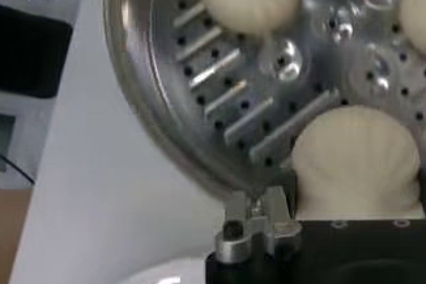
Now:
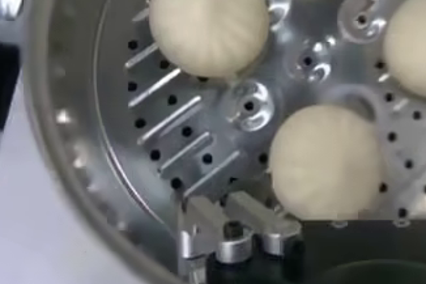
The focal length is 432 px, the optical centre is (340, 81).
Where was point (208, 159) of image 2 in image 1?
[245, 104]
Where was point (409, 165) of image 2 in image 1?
[420, 117]
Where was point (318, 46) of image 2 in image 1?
[342, 10]
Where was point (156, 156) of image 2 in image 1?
[201, 101]
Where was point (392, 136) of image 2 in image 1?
[405, 91]
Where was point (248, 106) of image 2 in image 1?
[280, 61]
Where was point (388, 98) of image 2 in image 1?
[402, 58]
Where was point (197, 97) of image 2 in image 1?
[237, 51]
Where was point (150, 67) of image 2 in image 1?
[196, 24]
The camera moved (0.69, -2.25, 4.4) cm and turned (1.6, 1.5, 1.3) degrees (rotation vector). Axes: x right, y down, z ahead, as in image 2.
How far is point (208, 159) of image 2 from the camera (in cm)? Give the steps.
Same point in image 1: (245, 104)
Lens distortion: small
Corrected for the turn = (245, 104) rotated by (-1.6, -1.5, -1.3) degrees = (234, 119)
Shift in y = 119 - 159 = -40 px
Pixels from centre = 119 - 81 = 38 px
Depth = (focal length * move down - pixels from centre * move ahead) / shift = (432 * (-2.25) - 38 * 4.4) / (-40) = (-972 - 167.2) / (-40) = -1139.2 / (-40) = 28.5 cm
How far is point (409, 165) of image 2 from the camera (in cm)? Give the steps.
Same point in image 1: (420, 117)
Lens distortion: small
Corrected for the turn = (420, 117) rotated by (-1.6, -1.5, -1.3) degrees = (409, 127)
Shift in y = 127 - 165 = -38 px
Pixels from centre = 127 - 81 = 46 px
Depth = (focal length * move down - pixels from centre * move ahead) / shift = (432 * (-2.25) - 46 * 4.4) / (-38) = (-972 - 202.4) / (-38) = -1174.4 / (-38) = 30.9 cm
